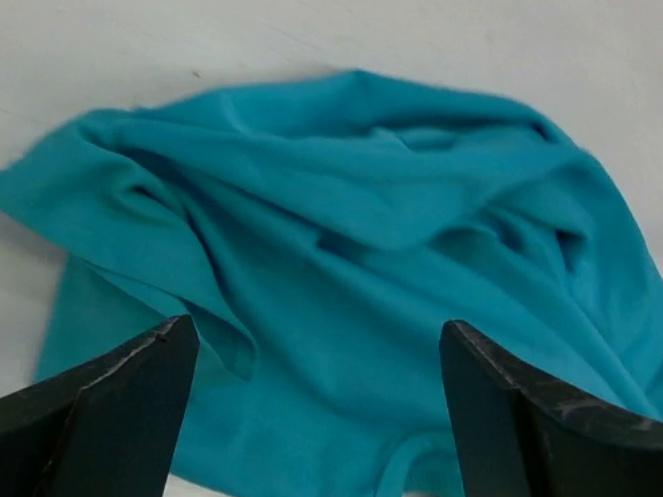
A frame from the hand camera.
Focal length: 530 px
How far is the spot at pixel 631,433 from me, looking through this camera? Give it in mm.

about 68 millimeters

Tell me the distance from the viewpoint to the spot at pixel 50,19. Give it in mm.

about 221 millimeters

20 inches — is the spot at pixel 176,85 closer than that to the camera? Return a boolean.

true

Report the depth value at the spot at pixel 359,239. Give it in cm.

about 22.1 centimeters

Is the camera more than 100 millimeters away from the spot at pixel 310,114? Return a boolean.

true

